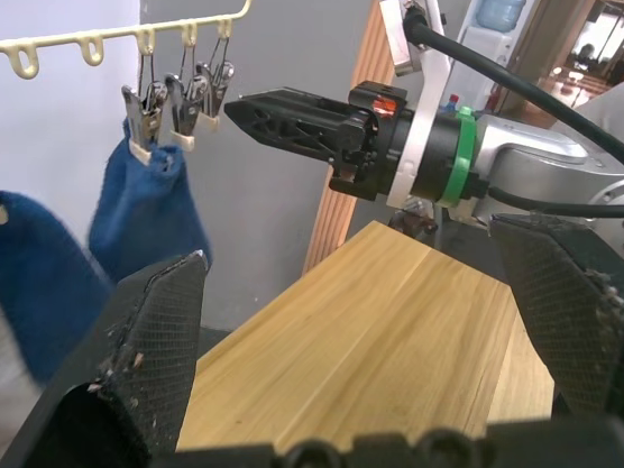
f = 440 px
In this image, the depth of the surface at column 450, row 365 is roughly 438 millimetres.
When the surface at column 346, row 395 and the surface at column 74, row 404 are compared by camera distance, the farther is the surface at column 346, row 395.
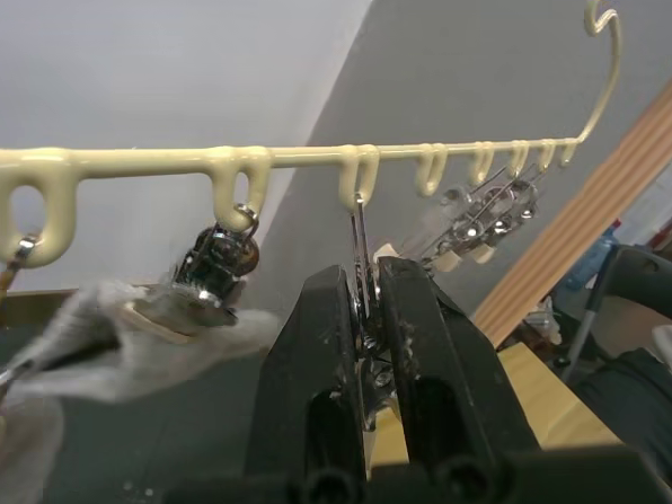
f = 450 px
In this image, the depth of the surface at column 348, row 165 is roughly 128 millimetres.
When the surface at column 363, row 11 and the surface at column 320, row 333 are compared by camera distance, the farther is the surface at column 363, row 11.
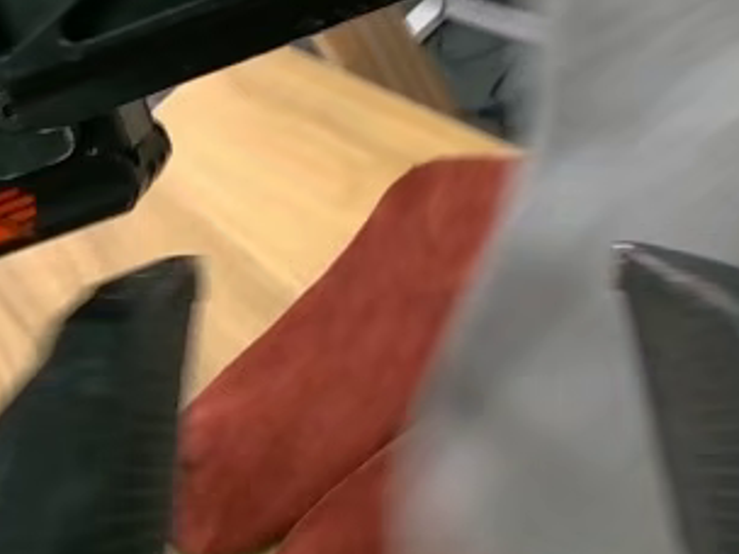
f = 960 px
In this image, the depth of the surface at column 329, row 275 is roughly 404 millimetres.
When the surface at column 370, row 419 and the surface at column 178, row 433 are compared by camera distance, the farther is the surface at column 370, row 419.
